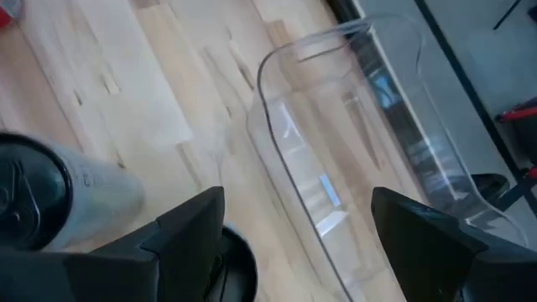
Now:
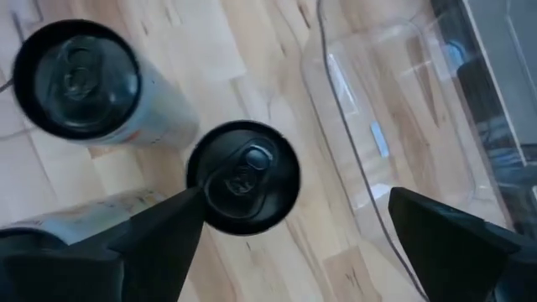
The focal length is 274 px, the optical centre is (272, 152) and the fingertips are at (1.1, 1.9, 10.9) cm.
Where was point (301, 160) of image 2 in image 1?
[257, 221]
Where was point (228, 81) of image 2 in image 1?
[174, 147]
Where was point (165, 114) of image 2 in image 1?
[106, 200]
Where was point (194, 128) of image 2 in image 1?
[140, 201]
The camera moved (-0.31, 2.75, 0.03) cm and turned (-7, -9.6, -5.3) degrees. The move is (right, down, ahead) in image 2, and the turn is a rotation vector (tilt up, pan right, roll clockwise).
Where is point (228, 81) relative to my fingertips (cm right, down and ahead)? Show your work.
Match in image 1: (174, 147)
Lens distortion: small
With the camera's turn undone = (174, 147) rotated by (7, 9.6, 5.3) degrees = (225, 107)
Shift in y = 107 − 81 = 26 px
Pixels from centre = 107 − 152 = -45 px
Depth = (focal length × move down − pixels from centre × move ahead) ÷ shift = (274 × 2.75 − (-45) × 0.03) ÷ 26 = (753.5 − (-1.35)) ÷ 26 = 754.85 ÷ 26 = 29.0 cm
Right of the camera = (x − centre x) × depth ÷ focal length = (228 − 272) × 29.0 ÷ 274 = -4.7 cm
Down from the camera = (y − centre y) × depth ÷ focal length = (81 − 152) × 29.0 ÷ 274 = -7.5 cm
Offset = (right, down, depth) − fingertips = (-4.7, -7.5, 29.0) − (1.1, 1.9, 10.9) = (-5.8, -9.4, 18.1) cm
Between the fingers? no
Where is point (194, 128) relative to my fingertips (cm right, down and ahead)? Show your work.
Match in image 1: (140, 201)
Lens distortion: small
With the camera's turn undone = (140, 201) rotated by (7, 9.6, 5.3) degrees = (192, 156)
Shift in y = 156 − 128 = 28 px
Pixels from centre = 156 − 152 = 4 px
Depth = (focal length × move down − pixels from centre × move ahead) ÷ shift = (274 × 2.75 − 4 × 0.03) ÷ 28 = (753.5 − 0.12) ÷ 28 = 753.38 ÷ 28 = 26.9 cm
Right of the camera = (x − centre x) × depth ÷ focal length = (194 − 272) × 26.9 ÷ 274 = -7.7 cm
Down from the camera = (y − centre y) × depth ÷ focal length = (128 − 152) × 26.9 ÷ 274 = -2.4 cm
Offset = (right, down, depth) − fingertips = (-7.7, -2.4, 26.9) − (1.1, 1.9, 10.9) = (-8.8, -4.3, 16.0) cm
Between the fingers? no
